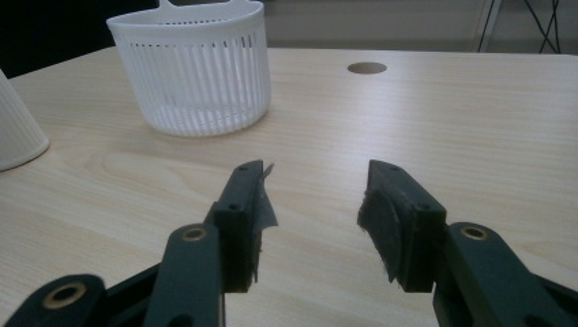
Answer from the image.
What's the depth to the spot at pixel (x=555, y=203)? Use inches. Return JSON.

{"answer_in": 7.5}

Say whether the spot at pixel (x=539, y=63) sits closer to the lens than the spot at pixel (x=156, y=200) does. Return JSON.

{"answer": false}

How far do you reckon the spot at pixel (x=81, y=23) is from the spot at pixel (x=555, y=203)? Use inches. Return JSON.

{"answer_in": 43.1}

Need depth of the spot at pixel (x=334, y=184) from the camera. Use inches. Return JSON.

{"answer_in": 8.5}

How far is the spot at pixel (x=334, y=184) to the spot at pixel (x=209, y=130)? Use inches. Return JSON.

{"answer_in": 5.2}

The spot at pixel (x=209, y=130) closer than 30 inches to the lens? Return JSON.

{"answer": true}

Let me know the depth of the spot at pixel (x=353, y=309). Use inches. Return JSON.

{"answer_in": 5.4}

